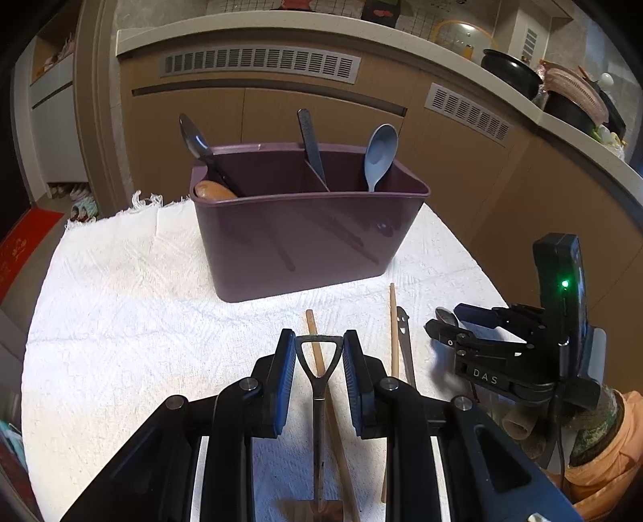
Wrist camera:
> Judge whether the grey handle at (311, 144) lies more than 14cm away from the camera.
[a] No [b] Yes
b
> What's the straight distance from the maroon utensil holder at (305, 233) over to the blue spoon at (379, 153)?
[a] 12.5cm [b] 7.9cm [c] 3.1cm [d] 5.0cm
a
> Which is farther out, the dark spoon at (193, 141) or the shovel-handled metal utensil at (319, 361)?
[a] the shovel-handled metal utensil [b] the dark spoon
a
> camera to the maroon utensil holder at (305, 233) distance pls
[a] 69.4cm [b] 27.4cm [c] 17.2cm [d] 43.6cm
c
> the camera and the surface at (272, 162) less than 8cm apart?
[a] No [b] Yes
a
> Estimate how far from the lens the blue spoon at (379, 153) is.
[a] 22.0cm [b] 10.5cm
a
